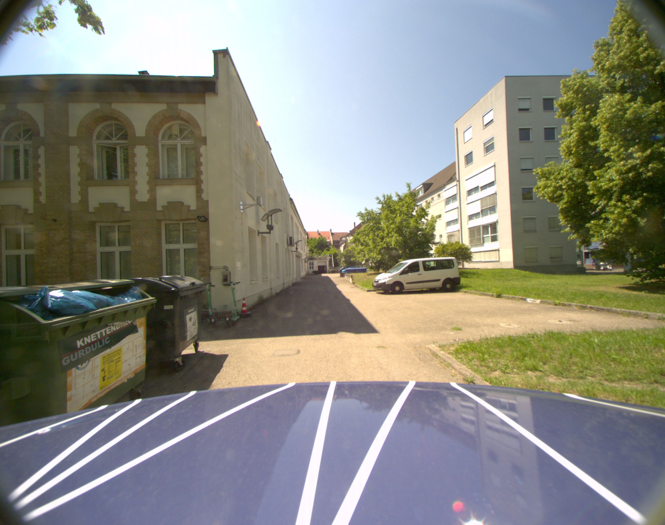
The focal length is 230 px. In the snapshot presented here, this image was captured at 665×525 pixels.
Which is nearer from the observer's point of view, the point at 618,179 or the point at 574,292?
the point at 618,179

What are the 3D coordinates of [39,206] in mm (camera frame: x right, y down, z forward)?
(-9336, -1871, 7411)

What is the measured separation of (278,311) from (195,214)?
4.44 m

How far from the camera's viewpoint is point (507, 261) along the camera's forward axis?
24253 mm

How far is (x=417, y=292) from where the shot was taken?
13946 mm

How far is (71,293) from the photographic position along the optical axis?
747 cm

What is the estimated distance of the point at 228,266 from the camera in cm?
761

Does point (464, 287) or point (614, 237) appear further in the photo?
point (464, 287)

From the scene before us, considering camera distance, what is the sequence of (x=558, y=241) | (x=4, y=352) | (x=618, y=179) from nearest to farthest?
(x=4, y=352) → (x=618, y=179) → (x=558, y=241)

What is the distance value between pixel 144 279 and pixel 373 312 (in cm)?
770

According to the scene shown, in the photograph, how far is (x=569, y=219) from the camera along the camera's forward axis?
11.7m

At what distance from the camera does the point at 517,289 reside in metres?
12.6

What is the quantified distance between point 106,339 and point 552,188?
16.2 meters

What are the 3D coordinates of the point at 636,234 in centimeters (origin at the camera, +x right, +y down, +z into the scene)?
(1167, -116, 899)

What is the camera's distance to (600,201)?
949 centimetres

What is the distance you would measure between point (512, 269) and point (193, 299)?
92.2 feet

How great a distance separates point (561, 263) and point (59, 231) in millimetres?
35784

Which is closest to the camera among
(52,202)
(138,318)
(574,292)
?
(138,318)

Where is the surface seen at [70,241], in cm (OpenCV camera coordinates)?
(-842, -75, 745)

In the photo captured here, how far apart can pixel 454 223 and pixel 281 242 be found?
85.2ft

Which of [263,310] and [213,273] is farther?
[263,310]

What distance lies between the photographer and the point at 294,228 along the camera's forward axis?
27613mm

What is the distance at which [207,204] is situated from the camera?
759 centimetres
